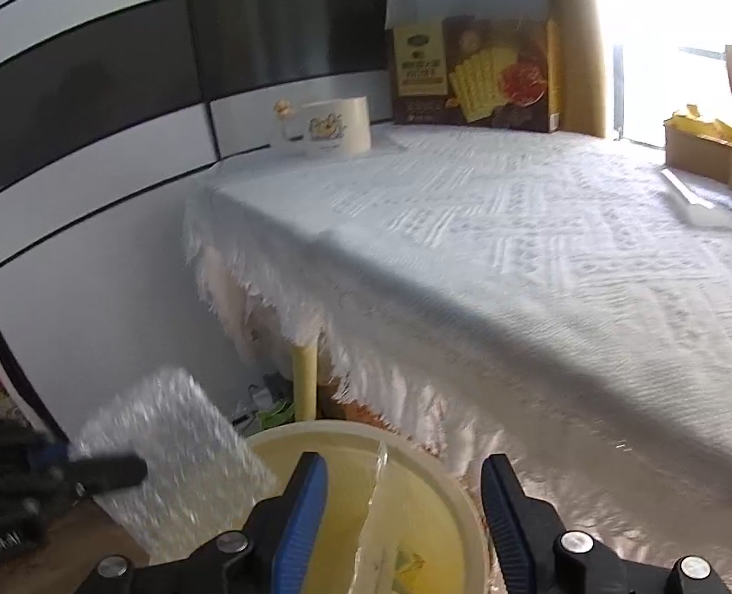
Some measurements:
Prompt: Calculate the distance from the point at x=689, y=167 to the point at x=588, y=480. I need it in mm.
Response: 513 mm

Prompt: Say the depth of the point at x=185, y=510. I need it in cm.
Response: 17.6 cm

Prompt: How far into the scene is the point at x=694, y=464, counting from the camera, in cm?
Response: 9.5 cm

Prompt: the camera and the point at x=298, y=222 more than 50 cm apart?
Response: no

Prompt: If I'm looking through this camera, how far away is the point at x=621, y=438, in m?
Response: 0.119 m

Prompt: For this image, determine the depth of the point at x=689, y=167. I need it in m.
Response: 0.417 m

